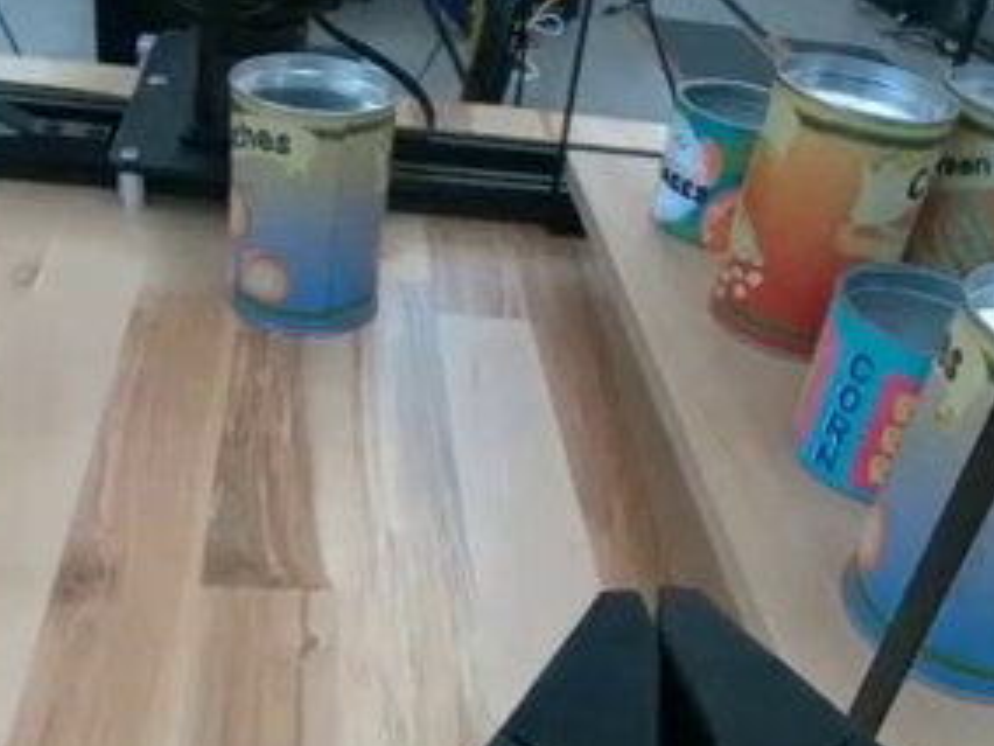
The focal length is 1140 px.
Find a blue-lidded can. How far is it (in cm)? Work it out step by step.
Pixel: (897, 302)
Opposite edges: (822, 477), (910, 267)
Size in the image = √((910 − 822)² + (477 − 267)²) = 228 px
Real size ≈ 7.7 cm
Depth = focal length × real size / size in the image = 1140 × 7.7 / 228 = 38.5 cm
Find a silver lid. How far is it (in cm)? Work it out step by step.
Pixel: (880, 92)
Opposite edges: (783, 63), (958, 113)
Size in the image = √((958 − 783)² + (113 − 63)²) = 182 px
Real size ≈ 6.5 cm
Depth = focal length × real size / size in the image = 1140 × 6.5 / 182 = 40.7 cm
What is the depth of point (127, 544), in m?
0.370
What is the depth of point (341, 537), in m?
0.390
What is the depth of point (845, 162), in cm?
39.9
